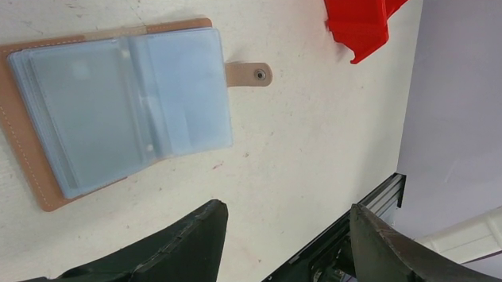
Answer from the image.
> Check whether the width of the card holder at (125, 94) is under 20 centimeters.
yes
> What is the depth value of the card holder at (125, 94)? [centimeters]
It's roughly 24.2 centimeters from the lens.
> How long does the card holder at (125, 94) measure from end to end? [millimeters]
It's 133 millimeters long.
